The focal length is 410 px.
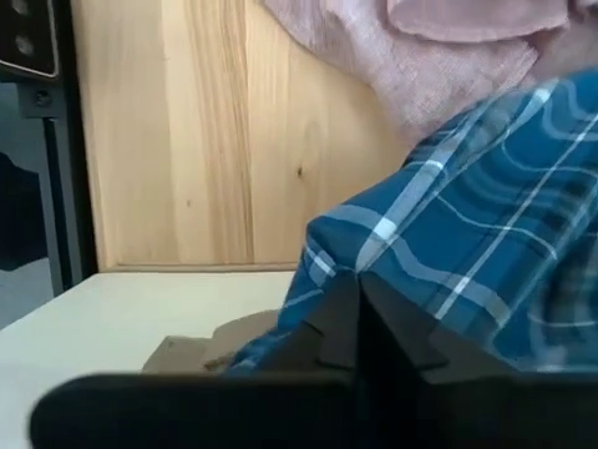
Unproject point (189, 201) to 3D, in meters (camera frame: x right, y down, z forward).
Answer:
(-0.062, -0.013, 0.235)

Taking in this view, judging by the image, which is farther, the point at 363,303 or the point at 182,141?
the point at 182,141

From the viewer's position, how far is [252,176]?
0.23 meters

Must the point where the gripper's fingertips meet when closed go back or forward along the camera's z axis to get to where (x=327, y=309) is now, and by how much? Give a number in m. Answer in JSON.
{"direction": "back", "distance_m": 0.030}

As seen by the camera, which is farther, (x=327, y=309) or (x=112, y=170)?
(x=112, y=170)

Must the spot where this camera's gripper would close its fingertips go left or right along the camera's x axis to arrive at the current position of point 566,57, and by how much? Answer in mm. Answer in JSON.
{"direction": "right", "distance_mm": 130}

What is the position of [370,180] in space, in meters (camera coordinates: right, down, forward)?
(0.042, -0.026, 0.233)

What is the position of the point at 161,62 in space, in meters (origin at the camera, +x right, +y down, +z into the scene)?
(-0.074, -0.087, 0.221)

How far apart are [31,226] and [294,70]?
0.17 metres

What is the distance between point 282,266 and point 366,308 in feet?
0.50

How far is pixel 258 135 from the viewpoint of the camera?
0.23 meters

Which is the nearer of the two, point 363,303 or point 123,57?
point 363,303

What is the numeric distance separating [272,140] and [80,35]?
0.379 feet

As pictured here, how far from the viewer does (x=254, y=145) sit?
0.23 m

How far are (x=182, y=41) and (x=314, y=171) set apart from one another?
0.326ft

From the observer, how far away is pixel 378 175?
23.3 centimetres

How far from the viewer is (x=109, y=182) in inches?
9.21

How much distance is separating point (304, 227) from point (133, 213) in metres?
0.10

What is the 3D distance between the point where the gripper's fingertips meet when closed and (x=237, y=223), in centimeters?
14.0

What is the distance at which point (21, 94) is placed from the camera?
0.22 metres

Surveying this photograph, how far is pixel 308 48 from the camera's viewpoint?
219 mm

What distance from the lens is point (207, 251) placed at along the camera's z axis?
9.45 inches

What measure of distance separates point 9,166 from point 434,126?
23.1 cm

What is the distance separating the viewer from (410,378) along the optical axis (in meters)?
0.06

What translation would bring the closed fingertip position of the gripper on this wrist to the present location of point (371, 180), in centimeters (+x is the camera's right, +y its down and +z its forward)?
(2.7, -4.4, 12.5)
